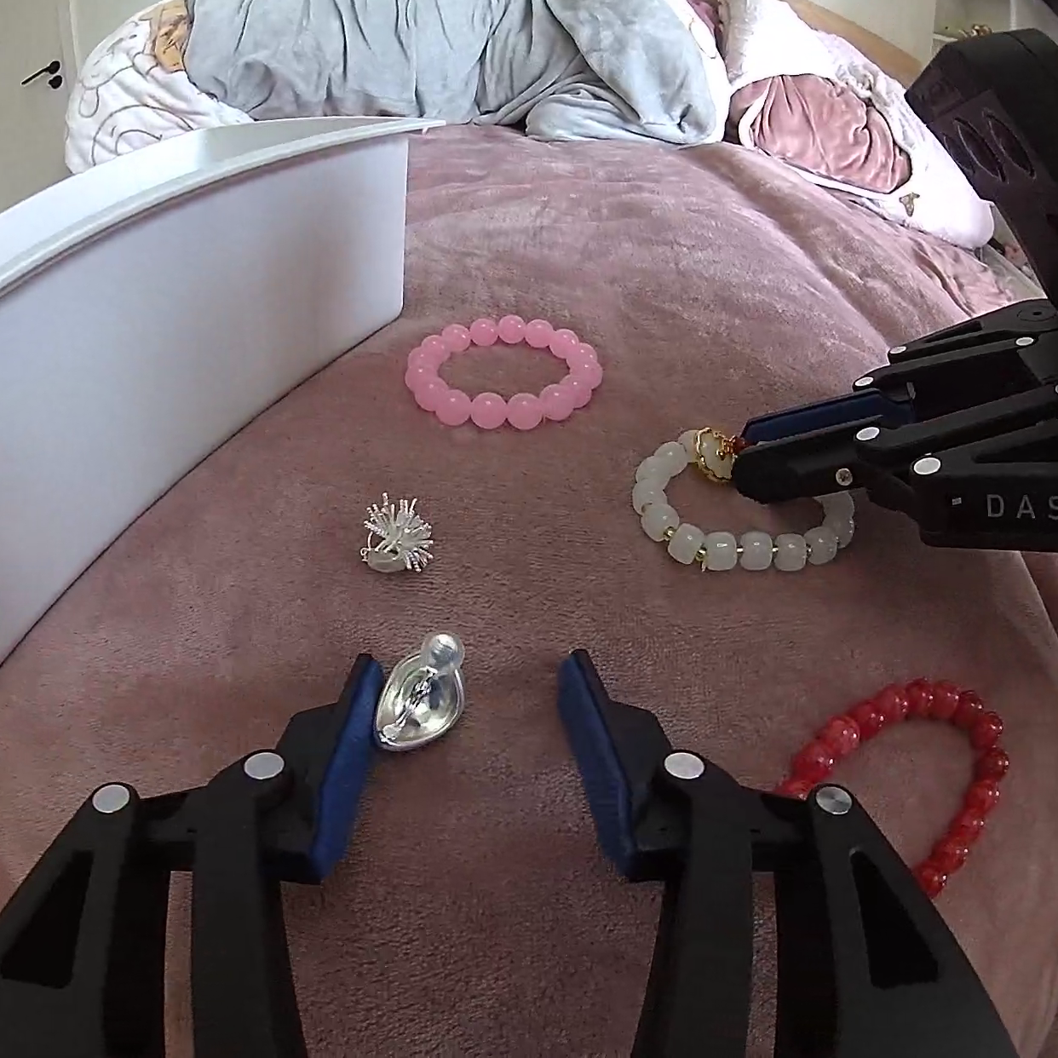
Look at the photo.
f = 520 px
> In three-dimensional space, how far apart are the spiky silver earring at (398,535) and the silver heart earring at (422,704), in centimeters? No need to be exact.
5 centimeters.
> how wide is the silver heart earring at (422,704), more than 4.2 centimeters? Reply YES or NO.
NO.
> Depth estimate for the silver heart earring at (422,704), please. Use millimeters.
104 millimeters.
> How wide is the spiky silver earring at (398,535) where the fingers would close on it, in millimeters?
17 millimeters.
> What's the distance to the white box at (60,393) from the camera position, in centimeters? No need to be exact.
10 centimeters.
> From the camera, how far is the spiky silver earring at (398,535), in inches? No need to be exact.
5 inches.
